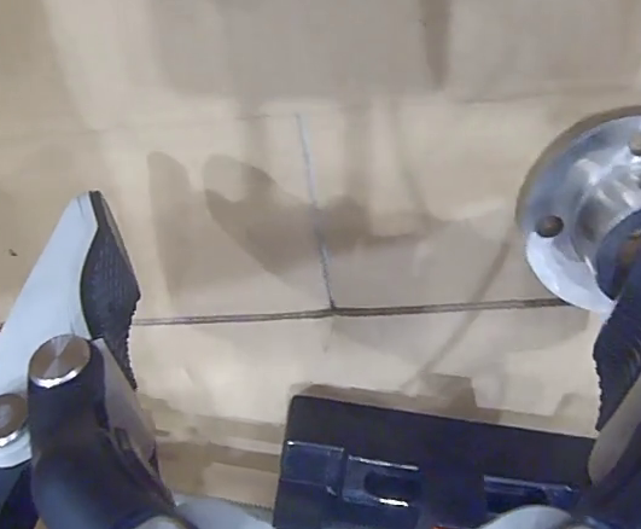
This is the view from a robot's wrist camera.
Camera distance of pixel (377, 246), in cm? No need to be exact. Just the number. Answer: 17
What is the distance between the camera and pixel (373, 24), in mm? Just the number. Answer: 127
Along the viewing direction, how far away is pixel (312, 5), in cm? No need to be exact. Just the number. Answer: 13
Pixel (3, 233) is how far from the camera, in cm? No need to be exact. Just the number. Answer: 18
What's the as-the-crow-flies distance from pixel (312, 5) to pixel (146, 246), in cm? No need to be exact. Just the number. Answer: 9
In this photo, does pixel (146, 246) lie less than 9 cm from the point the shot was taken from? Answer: no
